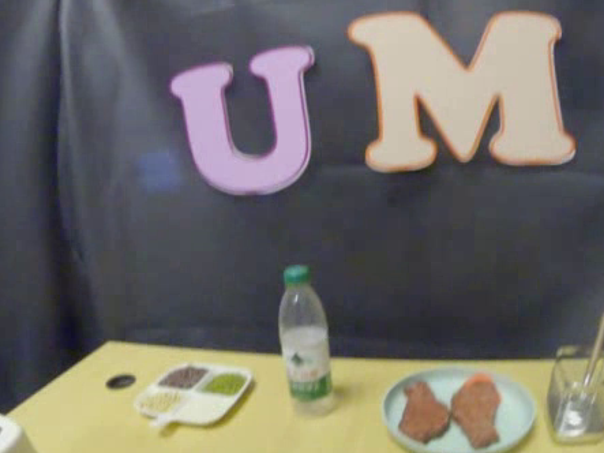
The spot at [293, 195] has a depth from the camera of 82.1 cm.
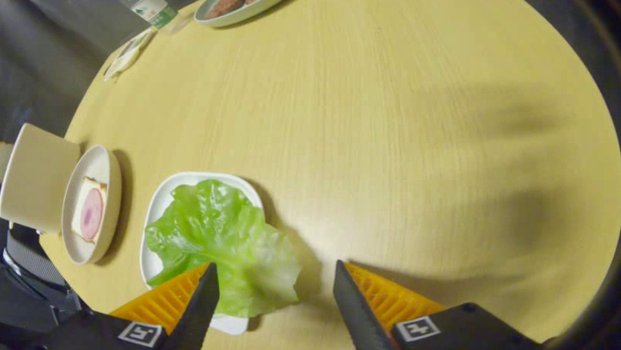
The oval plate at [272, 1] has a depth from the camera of 28.1 cm.
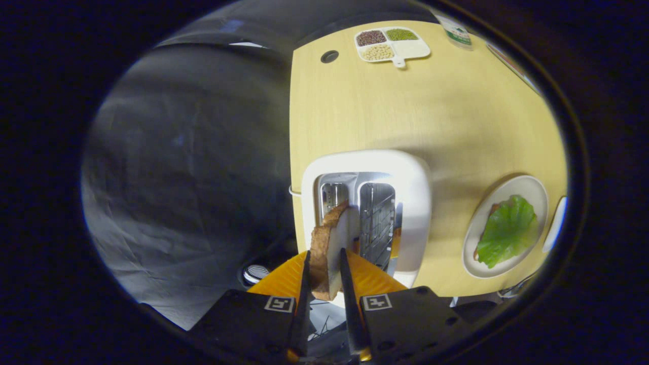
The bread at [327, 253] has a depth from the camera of 10.8 cm.
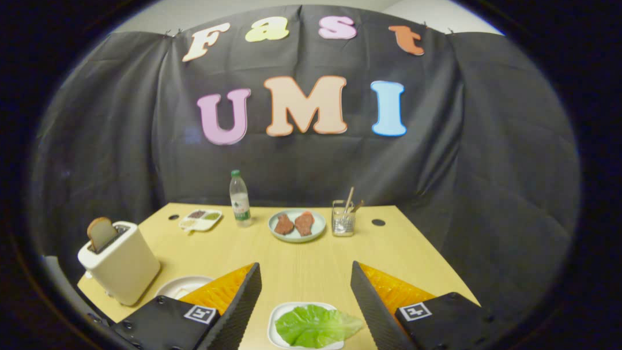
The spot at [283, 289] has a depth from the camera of 36.1 cm.
